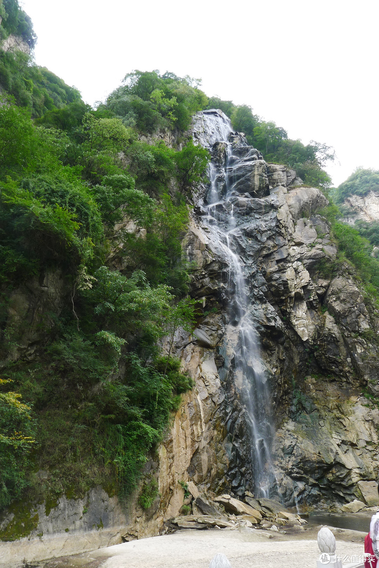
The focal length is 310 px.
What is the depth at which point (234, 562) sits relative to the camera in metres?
6.18

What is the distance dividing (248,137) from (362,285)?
22.7 m

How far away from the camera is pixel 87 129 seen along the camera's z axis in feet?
60.0

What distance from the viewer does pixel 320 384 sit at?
1872 centimetres

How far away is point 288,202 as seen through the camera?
963 inches

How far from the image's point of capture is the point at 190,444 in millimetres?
11852

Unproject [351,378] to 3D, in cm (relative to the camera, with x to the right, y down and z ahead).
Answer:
(958, 561, 1819)

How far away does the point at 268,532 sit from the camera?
9.05m

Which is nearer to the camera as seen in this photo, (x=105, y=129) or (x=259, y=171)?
(x=105, y=129)

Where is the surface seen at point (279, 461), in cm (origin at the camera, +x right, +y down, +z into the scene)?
(437, 864, 1491)

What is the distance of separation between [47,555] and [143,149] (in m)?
18.7

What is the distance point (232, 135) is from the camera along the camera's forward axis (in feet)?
108

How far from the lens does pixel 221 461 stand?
13.1 m

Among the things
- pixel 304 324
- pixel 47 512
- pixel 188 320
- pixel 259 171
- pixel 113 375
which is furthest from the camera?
pixel 259 171

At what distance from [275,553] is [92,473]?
4.66 m

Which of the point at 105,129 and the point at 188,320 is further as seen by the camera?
the point at 105,129

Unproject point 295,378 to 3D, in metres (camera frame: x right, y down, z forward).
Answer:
(6.46, 5.76, 18.67)

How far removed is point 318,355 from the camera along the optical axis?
1920 cm

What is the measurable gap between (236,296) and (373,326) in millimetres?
9010

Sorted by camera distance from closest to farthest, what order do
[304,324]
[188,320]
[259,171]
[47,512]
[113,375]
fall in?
[47,512], [113,375], [188,320], [304,324], [259,171]

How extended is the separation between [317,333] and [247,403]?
7038mm

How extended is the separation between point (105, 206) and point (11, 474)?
387 inches

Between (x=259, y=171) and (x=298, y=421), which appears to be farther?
(x=259, y=171)
